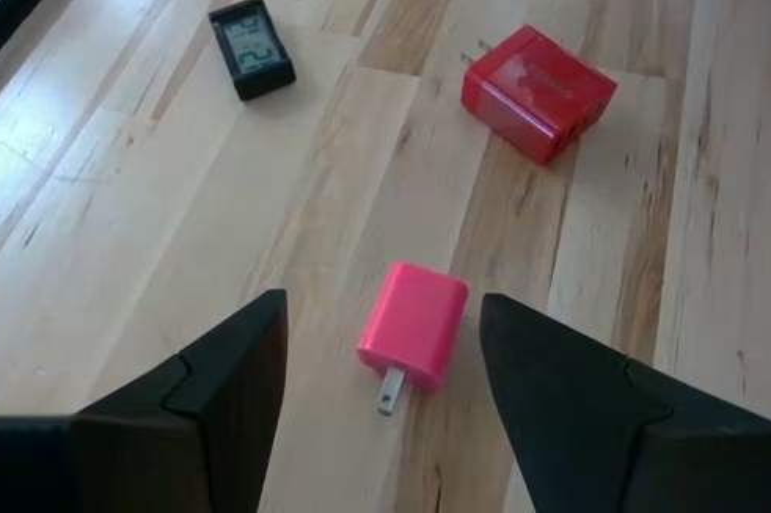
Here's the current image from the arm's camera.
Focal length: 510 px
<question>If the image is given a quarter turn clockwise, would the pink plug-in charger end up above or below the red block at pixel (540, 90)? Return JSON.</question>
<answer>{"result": "above"}</answer>
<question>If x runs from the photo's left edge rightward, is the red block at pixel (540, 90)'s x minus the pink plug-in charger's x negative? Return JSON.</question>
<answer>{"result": "no"}</answer>
